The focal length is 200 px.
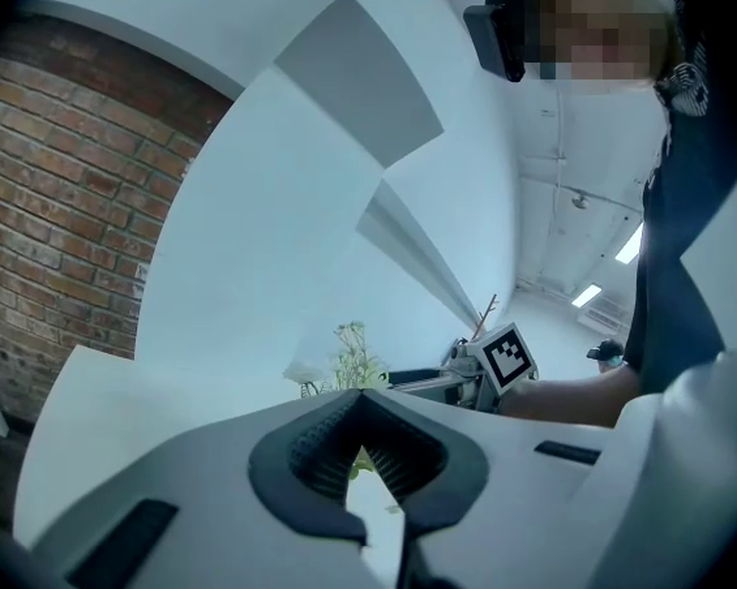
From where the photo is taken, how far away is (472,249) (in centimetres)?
132.9

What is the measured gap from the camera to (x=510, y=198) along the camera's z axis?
169.0 centimetres

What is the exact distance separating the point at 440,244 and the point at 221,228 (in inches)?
36.33

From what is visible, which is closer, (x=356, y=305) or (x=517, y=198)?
(x=356, y=305)

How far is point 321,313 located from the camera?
2.664ft

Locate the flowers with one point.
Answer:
(351, 352)

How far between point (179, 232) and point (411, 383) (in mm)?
466

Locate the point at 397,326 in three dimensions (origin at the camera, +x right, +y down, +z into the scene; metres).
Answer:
(0.189, 0.210, 1.281)

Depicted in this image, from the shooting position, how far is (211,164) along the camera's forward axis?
0.871ft

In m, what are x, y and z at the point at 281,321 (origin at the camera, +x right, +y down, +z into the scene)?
(-0.235, 0.072, 0.499)

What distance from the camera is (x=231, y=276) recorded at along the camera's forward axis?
37.3 cm

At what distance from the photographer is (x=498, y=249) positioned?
1891 millimetres

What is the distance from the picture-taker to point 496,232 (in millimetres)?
1636

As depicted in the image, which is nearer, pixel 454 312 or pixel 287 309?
pixel 287 309

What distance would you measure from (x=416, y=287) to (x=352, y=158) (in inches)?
36.96

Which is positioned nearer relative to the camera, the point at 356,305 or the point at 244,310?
the point at 244,310

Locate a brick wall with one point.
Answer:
[46,196]

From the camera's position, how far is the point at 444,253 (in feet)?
3.370

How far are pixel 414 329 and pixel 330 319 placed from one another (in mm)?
822
